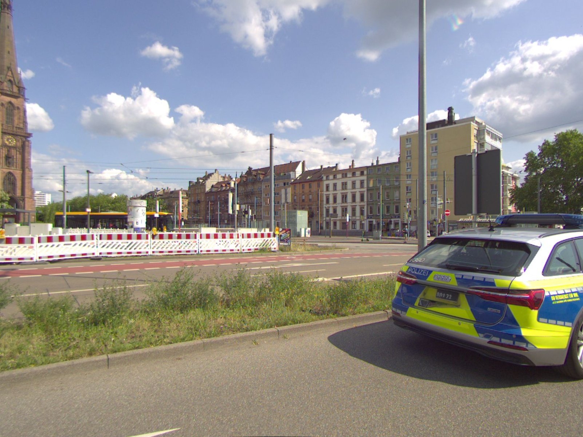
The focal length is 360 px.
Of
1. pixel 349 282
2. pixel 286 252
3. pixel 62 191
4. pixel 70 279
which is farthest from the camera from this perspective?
pixel 62 191

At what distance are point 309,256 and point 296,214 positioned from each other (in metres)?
41.5

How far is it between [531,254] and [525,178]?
283 ft

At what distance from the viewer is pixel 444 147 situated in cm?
7924

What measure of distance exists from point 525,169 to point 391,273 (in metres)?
86.7

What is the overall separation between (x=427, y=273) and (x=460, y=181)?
6.96 m

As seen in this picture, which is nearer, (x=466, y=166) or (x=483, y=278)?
(x=483, y=278)

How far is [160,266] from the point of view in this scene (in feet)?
39.3

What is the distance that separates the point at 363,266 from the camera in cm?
1311

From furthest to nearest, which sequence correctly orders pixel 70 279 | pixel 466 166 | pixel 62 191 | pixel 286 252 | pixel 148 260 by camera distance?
pixel 62 191, pixel 286 252, pixel 148 260, pixel 466 166, pixel 70 279

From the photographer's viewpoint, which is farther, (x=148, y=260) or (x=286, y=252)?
(x=286, y=252)

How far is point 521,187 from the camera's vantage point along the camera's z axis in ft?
250

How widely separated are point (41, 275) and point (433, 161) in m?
82.1

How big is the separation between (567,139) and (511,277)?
84170 millimetres

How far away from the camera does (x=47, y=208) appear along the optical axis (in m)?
66.6

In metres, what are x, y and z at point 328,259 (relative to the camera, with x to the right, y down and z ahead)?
(1.49, 1.62, 14.93)

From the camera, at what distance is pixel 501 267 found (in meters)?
3.65

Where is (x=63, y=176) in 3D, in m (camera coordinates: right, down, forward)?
(-22.30, -3.91, 34.07)

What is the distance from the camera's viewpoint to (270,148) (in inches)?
908

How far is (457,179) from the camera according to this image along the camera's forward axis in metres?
10.0

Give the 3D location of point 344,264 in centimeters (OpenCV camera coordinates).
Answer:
(195, 165, 1334)

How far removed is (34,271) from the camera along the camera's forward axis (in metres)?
10.6
